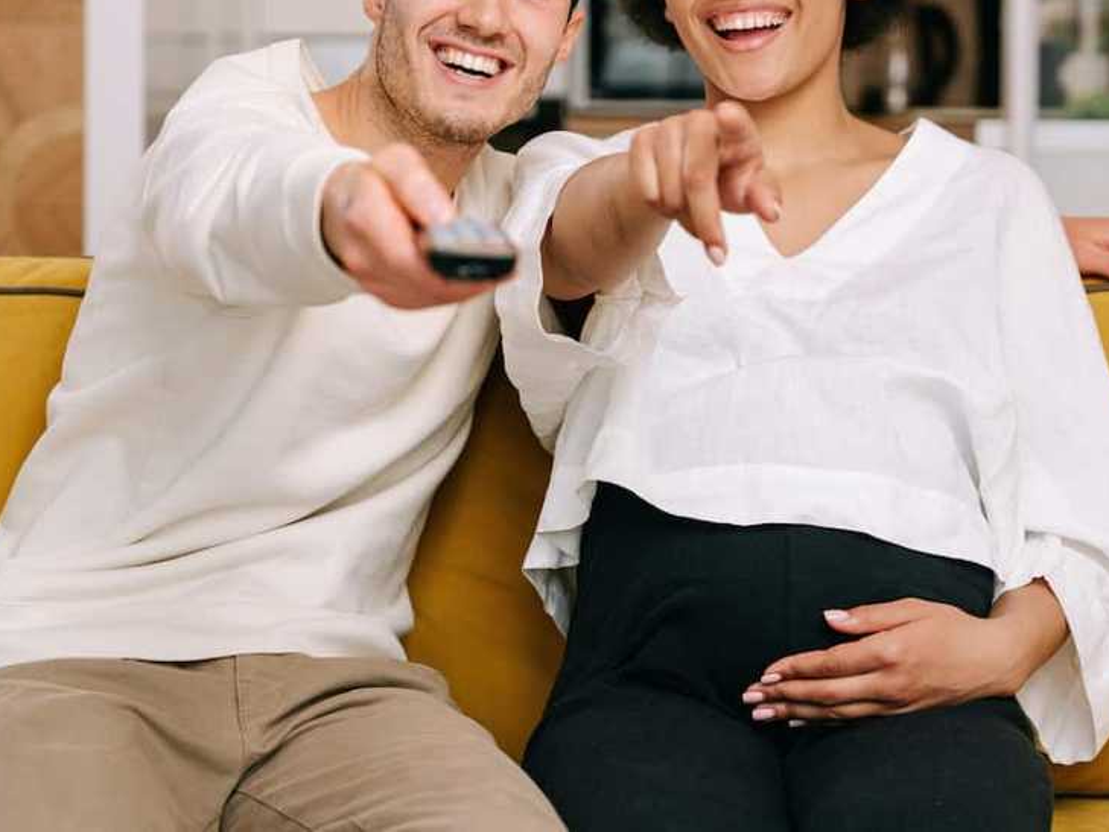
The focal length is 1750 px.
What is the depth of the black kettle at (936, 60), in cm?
496.9
